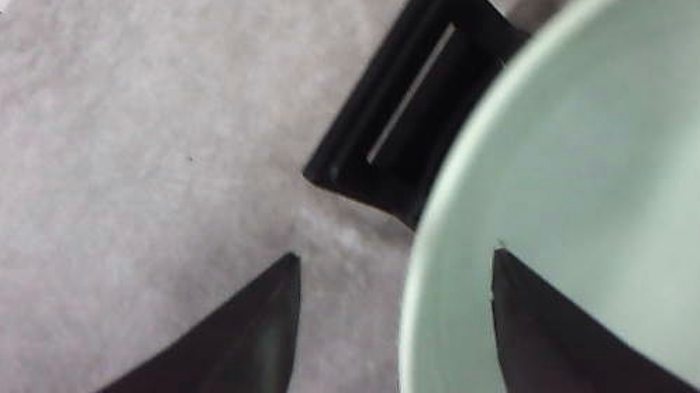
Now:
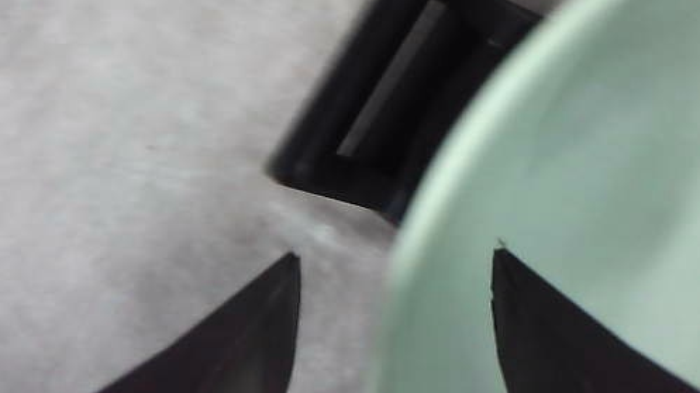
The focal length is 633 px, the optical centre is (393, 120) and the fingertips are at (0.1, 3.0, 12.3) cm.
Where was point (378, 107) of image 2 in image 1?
[402, 121]
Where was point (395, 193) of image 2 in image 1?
[414, 201]
